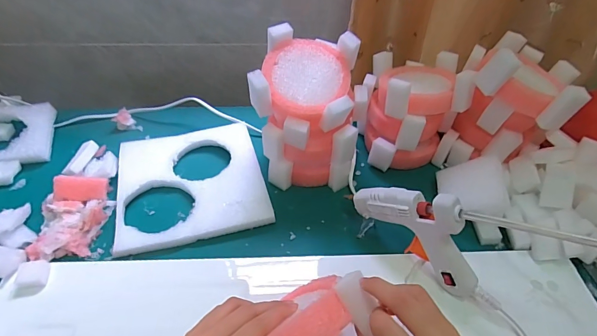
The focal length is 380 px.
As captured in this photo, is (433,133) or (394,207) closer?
(394,207)

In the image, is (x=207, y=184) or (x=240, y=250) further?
(x=207, y=184)

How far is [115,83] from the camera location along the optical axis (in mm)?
707

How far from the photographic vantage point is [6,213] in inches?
16.75

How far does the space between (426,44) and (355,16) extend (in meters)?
0.129

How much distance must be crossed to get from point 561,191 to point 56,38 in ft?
2.603

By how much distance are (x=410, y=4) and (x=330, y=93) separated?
291mm

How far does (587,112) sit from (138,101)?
728 mm

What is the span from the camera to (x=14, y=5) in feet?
2.022

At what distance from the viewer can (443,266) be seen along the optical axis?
1.199 feet

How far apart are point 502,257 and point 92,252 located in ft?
1.472

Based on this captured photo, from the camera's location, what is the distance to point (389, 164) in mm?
498

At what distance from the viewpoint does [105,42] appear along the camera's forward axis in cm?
67.4

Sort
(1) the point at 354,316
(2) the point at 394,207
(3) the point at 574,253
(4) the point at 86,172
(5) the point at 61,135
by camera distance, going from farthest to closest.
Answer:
1. (5) the point at 61,135
2. (4) the point at 86,172
3. (3) the point at 574,253
4. (2) the point at 394,207
5. (1) the point at 354,316

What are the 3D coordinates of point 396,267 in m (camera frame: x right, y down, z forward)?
(0.104, 0.106, 0.401)

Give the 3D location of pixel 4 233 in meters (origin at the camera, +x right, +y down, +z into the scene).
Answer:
(-0.315, 0.070, 0.402)

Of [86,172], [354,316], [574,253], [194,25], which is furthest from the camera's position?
[194,25]

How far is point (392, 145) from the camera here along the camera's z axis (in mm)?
486

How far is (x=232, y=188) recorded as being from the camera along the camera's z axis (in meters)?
0.462

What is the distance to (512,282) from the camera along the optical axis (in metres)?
0.386

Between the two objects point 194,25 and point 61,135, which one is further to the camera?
point 194,25

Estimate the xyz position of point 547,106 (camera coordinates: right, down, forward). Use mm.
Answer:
(265, -65, 400)

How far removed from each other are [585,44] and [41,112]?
82.6 centimetres
